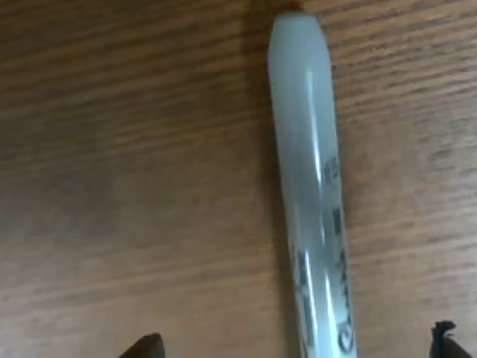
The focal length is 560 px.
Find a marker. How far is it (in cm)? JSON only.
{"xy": [301, 91], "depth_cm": 10.0}
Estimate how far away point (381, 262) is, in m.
0.121
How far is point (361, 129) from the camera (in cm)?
10.9
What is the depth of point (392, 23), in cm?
10.1
